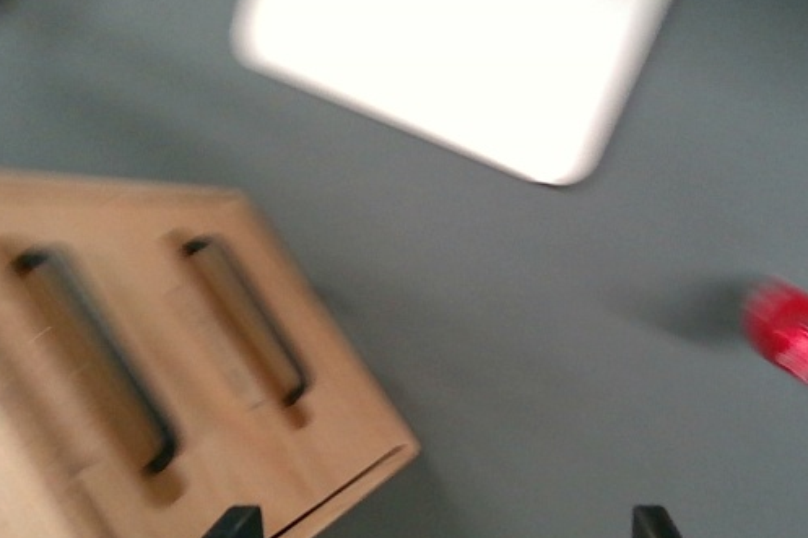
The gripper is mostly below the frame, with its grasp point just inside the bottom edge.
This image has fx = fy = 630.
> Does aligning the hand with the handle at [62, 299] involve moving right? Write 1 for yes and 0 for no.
0
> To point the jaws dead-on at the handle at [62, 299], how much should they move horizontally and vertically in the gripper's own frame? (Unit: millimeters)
256 mm left; 24 mm up.
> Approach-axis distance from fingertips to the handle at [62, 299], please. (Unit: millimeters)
Approximately 242 mm.
